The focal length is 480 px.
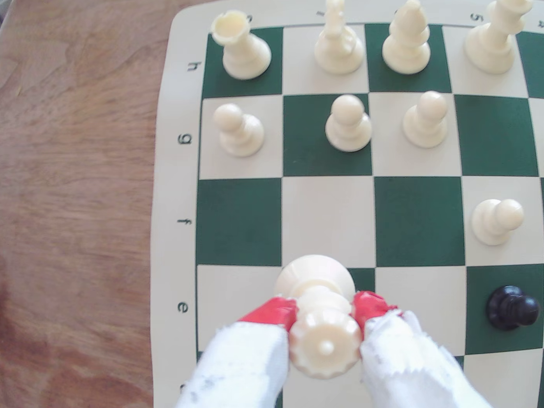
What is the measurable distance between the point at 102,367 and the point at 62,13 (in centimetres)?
20.9

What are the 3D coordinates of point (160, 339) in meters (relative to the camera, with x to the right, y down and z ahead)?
(-0.050, 0.059, 0.199)

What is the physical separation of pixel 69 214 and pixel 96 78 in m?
0.07

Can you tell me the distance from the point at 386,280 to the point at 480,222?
0.147 ft

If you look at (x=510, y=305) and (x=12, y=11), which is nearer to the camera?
(x=510, y=305)

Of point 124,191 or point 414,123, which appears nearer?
point 414,123

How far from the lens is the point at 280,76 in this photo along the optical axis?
8.29 inches

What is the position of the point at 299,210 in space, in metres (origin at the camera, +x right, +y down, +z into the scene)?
(0.011, 0.003, 0.198)

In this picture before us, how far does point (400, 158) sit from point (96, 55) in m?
0.17

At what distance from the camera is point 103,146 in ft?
0.73

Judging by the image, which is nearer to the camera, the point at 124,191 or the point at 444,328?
the point at 444,328

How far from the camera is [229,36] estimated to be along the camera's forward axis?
0.598 feet

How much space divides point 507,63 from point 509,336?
123 mm

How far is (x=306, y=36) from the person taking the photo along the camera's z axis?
21.2 cm

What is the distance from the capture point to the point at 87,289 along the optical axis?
210mm

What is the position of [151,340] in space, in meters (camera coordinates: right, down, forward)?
(-0.054, 0.060, 0.199)

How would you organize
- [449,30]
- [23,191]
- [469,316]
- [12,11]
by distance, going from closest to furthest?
[469,316] < [449,30] < [23,191] < [12,11]

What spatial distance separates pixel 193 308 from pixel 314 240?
0.193 ft

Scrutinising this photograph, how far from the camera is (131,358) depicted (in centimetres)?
20.0

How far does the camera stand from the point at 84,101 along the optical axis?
22.9cm

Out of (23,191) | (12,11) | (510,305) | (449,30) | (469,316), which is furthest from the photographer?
(12,11)

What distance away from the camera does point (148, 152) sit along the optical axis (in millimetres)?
216

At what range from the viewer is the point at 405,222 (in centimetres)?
18.9
